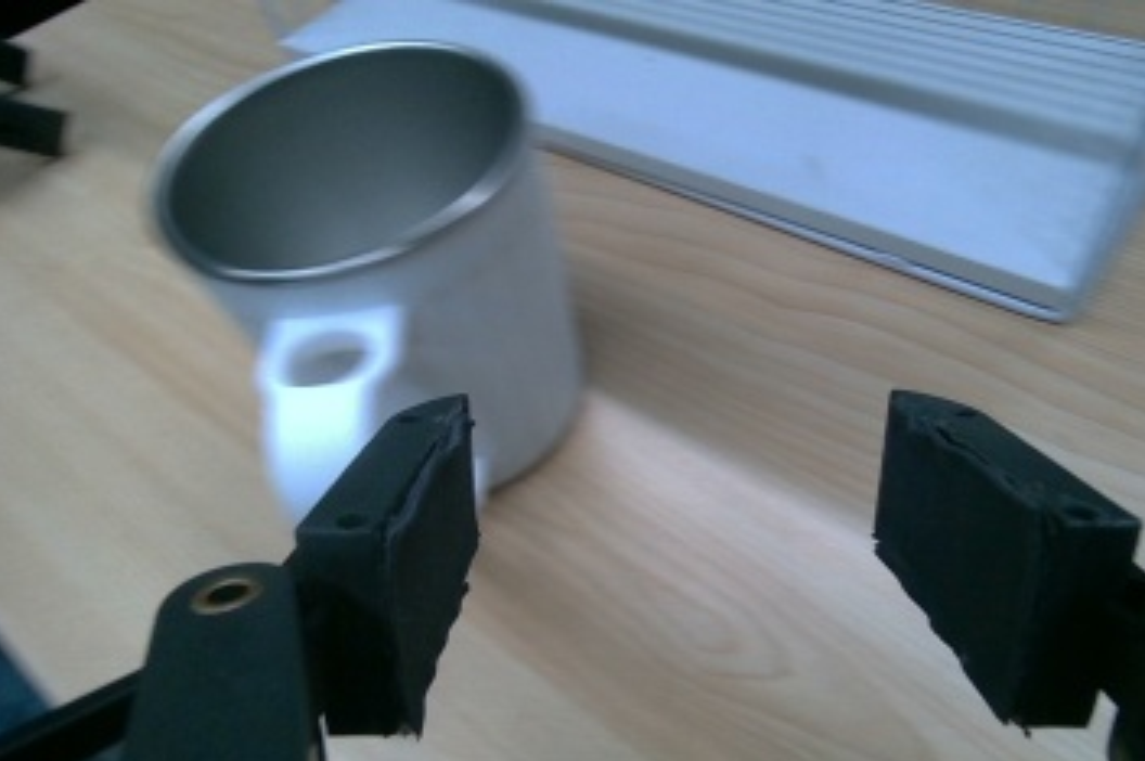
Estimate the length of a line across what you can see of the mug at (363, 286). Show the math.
Real size ≈ 7.1 cm
Edge pixels: (233, 317), (553, 242)
Size in the image = √((553 − 233)² + (317 − 242)²) = 329 px
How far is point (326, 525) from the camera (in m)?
0.068
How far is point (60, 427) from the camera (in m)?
0.253
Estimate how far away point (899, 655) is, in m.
0.179
